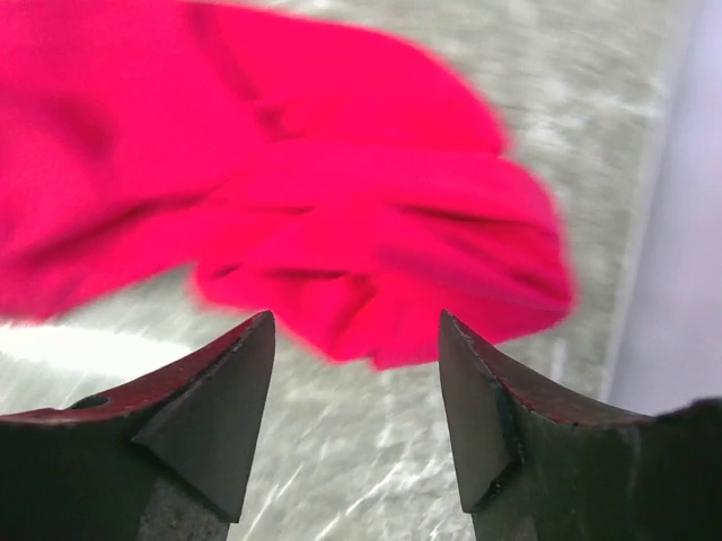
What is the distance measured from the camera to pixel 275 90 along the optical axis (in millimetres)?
276

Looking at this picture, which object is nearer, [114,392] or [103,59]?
[114,392]

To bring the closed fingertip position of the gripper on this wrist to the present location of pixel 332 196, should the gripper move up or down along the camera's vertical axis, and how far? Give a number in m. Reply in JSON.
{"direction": "up", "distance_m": 0.059}

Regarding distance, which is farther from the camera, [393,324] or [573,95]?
[573,95]

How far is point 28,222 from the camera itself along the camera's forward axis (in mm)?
241

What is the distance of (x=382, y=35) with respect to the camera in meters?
0.28

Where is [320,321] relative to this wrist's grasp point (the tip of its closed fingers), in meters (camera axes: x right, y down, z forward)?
(-0.023, 0.012, 0.104)

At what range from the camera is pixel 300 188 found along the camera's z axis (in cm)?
25.4

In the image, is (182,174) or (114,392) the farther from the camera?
(182,174)

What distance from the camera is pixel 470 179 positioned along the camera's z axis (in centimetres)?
24.8

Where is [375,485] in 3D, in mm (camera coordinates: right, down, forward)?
(4, 156, 316)

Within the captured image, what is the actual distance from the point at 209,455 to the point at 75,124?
250 mm

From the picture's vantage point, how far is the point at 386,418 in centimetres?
31.4

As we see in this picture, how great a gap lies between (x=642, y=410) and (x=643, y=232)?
128mm

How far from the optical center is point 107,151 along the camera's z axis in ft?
0.82

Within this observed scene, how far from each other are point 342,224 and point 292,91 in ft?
0.32

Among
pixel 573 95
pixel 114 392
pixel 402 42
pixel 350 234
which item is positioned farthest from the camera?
pixel 573 95

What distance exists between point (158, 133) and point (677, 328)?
36.4cm

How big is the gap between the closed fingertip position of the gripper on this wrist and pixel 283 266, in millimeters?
117

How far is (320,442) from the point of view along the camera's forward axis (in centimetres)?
31.1

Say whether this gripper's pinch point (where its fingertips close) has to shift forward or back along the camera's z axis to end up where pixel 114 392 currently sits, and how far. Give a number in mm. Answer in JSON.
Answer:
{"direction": "back", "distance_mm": 66}

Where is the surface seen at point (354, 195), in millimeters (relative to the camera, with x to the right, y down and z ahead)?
(-8, -41, 248)

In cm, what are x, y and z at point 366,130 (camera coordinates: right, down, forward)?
(-0.2, -8.6, 27.5)

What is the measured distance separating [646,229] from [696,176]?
47 millimetres

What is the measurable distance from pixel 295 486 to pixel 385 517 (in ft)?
0.23

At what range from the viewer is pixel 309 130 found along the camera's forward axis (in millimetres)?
277

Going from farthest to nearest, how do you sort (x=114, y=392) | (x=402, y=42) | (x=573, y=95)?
(x=573, y=95)
(x=402, y=42)
(x=114, y=392)
